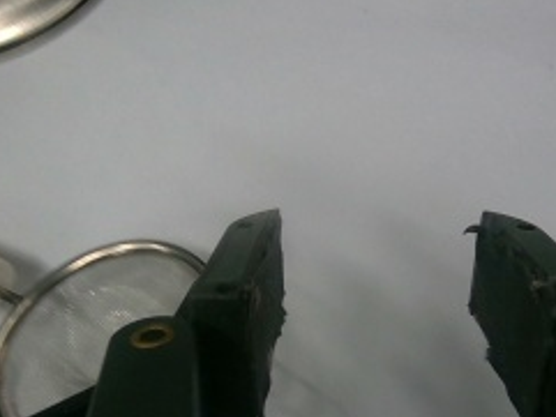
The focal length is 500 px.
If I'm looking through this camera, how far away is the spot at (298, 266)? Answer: Approximately 179 mm.
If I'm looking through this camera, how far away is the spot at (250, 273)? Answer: Approximately 81 mm.
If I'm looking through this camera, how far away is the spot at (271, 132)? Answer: Approximately 212 mm.
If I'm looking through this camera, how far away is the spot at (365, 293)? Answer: Approximately 169 mm.
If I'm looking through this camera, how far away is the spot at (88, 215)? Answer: Approximately 206 mm.
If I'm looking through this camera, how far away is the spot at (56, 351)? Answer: Approximately 171 mm.
